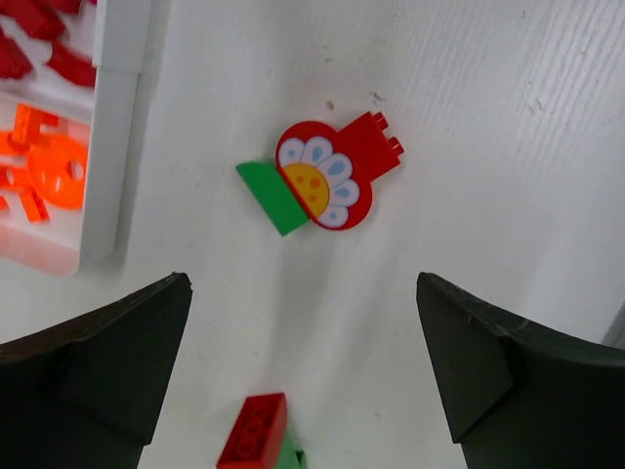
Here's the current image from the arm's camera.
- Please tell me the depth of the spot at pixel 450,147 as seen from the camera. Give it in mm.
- 221 mm.
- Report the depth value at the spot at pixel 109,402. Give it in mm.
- 95 mm.
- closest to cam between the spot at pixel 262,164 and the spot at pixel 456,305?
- The spot at pixel 456,305.
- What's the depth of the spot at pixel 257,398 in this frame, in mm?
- 291 mm.
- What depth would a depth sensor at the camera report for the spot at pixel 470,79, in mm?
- 209 mm.
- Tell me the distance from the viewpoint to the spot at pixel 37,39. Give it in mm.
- 219 mm.
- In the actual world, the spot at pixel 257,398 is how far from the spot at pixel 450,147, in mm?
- 225 mm.
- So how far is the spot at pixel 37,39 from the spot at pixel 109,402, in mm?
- 227 mm.
